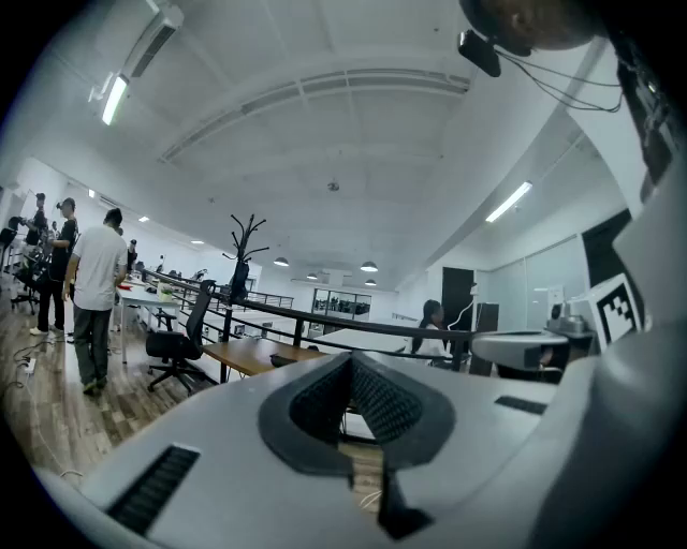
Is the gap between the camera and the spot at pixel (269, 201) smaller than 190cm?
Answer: No
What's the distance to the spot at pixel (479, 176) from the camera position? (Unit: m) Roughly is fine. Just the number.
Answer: 1.19
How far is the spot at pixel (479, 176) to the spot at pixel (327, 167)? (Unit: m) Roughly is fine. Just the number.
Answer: 2.59
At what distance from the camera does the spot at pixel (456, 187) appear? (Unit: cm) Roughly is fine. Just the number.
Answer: 170
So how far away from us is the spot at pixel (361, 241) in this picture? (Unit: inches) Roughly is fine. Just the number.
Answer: 213
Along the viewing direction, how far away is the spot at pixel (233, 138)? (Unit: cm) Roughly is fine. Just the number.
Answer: 211
